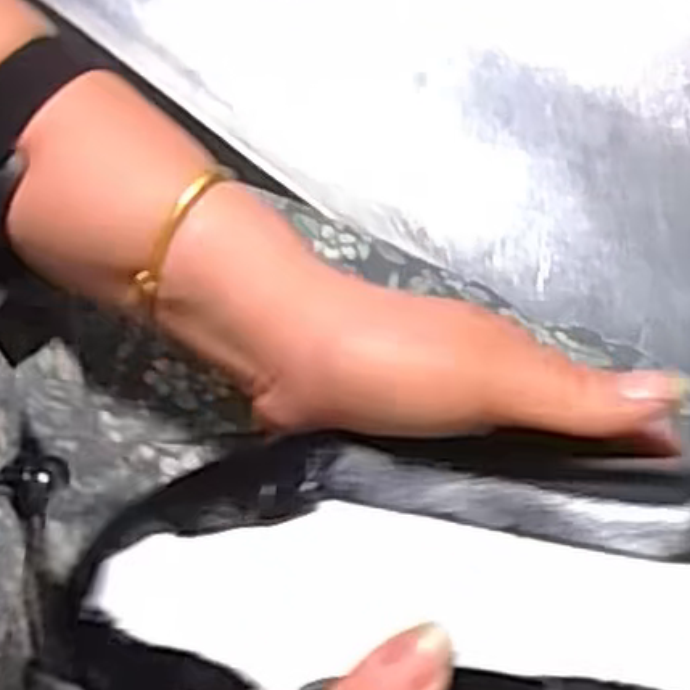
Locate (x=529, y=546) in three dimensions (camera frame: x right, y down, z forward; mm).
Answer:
(52, 55, 323)

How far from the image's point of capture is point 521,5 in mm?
559

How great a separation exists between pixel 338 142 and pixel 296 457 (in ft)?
0.80

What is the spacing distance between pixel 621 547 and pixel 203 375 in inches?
7.64

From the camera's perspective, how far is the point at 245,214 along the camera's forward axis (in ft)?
1.14

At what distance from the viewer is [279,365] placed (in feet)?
1.13

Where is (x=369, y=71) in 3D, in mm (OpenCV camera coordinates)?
(13, -145, 558)

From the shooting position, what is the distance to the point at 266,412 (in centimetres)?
35.5

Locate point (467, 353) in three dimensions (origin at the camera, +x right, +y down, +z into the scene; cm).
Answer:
(3.5, 0.1, 31.9)

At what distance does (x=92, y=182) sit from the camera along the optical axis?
1.157 ft

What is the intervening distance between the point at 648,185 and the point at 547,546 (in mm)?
287

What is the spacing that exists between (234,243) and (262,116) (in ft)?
0.75

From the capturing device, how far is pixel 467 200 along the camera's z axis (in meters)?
0.55

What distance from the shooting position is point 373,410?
1.096 feet

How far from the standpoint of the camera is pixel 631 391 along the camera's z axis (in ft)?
1.06

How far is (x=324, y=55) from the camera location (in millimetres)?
560
